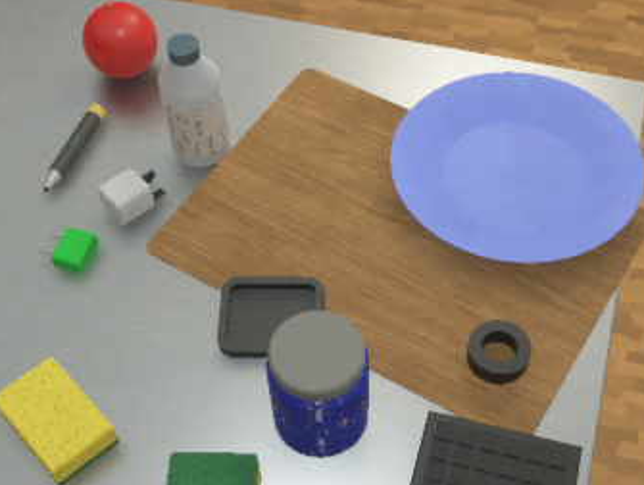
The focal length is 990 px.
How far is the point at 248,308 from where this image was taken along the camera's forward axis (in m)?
0.91

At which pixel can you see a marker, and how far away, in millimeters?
(74, 145), 1021 millimeters

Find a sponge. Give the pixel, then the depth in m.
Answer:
(56,420), 0.816 m

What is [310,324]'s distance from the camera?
766mm

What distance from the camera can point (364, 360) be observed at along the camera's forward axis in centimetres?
74.9

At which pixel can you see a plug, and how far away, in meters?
(129, 195), 0.956 meters

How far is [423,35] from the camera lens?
86.37 inches

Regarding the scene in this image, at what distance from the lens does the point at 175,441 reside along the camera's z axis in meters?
0.83

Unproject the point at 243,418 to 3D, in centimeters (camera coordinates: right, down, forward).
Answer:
(-6.8, 15.2, 84.3)

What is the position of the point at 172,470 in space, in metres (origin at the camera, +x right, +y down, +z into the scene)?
(-0.119, 0.181, 0.774)

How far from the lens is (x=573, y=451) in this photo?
800 mm

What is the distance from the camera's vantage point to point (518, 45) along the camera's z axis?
216.6cm

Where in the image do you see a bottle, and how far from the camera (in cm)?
(193, 104), 94.8 cm

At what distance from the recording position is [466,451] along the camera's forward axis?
2.624 ft
